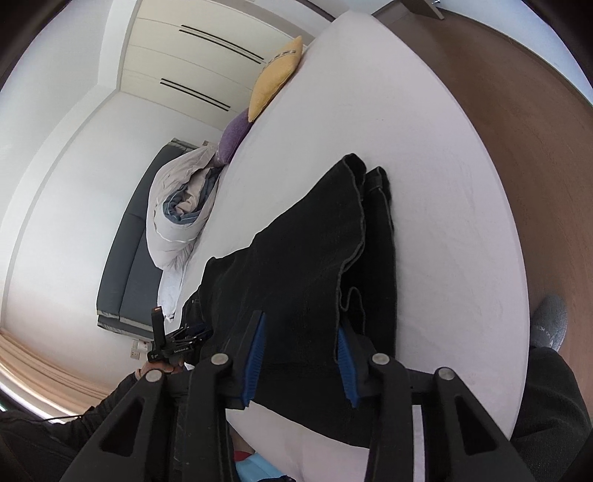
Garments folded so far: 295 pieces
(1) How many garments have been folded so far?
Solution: So far, 295 pieces have been folded.
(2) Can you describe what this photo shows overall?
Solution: A gripper with blue fingertips reaches toward a dark, folded piece of clothing on a bed with a white sheet. A yellow cushion, a purple cushion and a bundled blanket lie farther back, near a grey headboard. Part of a person's leg and a grey-covered foot can be seen at the right, over a brown floor.
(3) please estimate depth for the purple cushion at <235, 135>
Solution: ~111.3cm
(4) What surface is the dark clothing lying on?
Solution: A bed with a white sheet
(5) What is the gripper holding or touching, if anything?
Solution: Apparently touching the dark folded clothing
